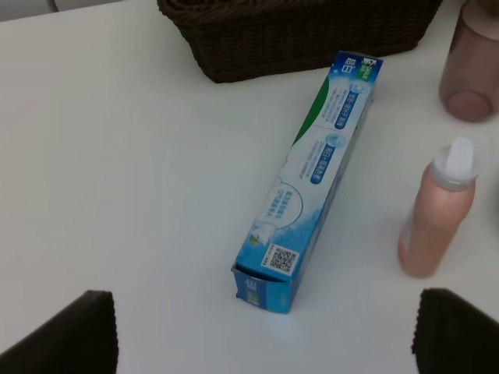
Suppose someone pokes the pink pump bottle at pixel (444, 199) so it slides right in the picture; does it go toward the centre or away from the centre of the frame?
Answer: away from the centre
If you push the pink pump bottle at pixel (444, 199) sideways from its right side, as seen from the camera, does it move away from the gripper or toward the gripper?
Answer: toward the gripper
